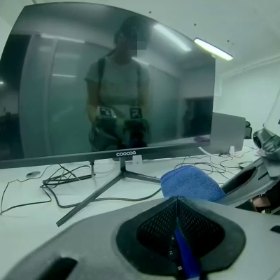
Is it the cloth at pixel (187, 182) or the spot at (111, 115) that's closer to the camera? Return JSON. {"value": "cloth at pixel (187, 182)"}
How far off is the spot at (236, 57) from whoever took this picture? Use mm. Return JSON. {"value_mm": 1882}
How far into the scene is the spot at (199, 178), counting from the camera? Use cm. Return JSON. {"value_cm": 12.5}
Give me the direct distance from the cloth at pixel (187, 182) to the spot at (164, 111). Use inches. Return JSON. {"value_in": 7.9}
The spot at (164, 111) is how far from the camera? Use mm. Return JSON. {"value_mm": 274}
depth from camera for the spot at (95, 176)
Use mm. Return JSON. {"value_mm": 356}
